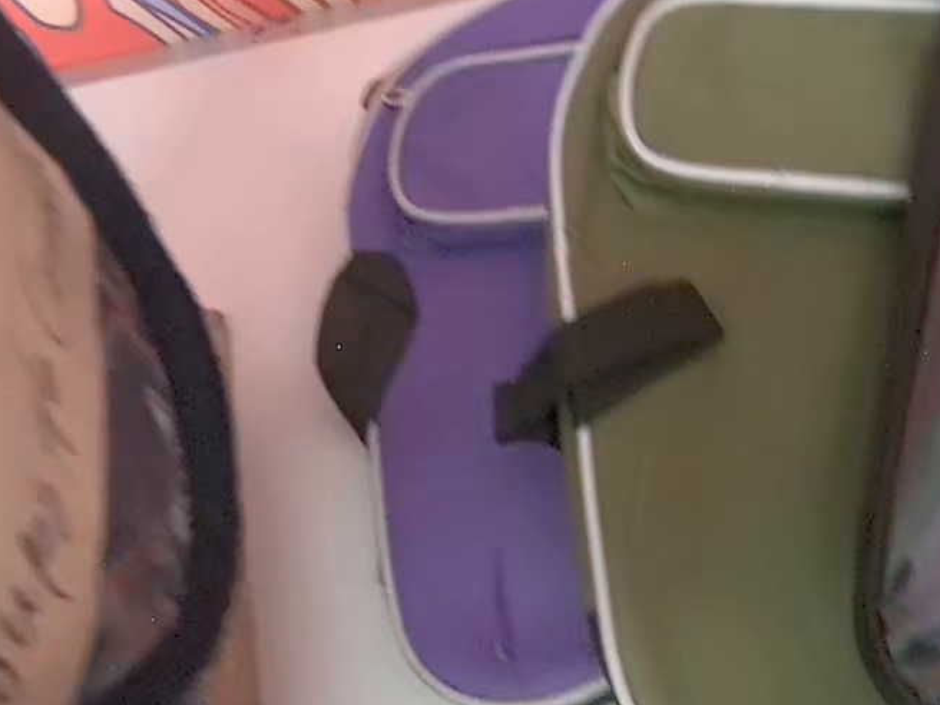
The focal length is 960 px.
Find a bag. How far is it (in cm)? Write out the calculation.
Pixel: (439, 293)
Endpoints: (454, 698), (479, 13)
Size in the image = sqrt((479 - 454)^2 + (698 - 13)^2) = 685 px
True size ≈ 26.5 cm
Distance = focal length * true size / size in the image = 960 * 26.5 / 685 = 37.1 cm
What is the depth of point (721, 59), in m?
0.336
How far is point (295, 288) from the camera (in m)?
0.428
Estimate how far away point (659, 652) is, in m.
0.259
